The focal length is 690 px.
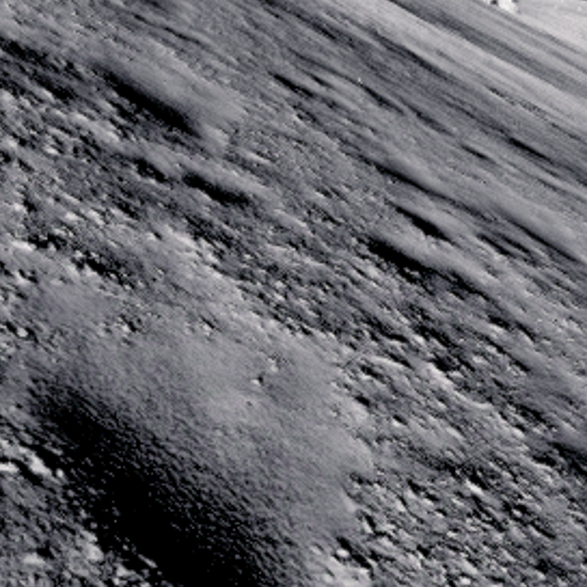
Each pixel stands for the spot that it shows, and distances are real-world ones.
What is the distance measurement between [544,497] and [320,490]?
1.19 meters

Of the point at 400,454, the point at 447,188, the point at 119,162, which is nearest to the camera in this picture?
the point at 400,454

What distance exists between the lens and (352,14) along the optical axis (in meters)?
18.2

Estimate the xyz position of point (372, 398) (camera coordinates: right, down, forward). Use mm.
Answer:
(394, 493, 3277)

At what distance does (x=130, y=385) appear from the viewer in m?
2.75

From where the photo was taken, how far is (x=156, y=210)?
161 inches

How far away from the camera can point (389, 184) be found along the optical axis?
21.2ft

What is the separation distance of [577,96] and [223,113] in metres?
26.3

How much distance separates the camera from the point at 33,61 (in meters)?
5.39

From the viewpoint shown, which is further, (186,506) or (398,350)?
(398,350)

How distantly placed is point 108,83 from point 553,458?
4308 mm

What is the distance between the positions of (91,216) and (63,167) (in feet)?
1.74

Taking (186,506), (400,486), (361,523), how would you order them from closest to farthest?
1. (186,506)
2. (361,523)
3. (400,486)

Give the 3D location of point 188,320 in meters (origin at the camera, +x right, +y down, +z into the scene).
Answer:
(-0.44, 0.12, 3.27)

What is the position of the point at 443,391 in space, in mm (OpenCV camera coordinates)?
(809, 517, 3579)

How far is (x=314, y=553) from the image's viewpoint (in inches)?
92.5

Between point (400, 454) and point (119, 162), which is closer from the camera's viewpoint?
point (400, 454)

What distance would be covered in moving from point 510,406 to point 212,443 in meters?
1.84

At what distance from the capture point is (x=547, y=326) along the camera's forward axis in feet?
16.3

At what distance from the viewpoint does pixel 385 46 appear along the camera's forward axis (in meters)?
15.4

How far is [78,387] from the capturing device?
8.68 feet

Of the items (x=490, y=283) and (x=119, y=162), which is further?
(x=490, y=283)

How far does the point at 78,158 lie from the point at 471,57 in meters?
20.8
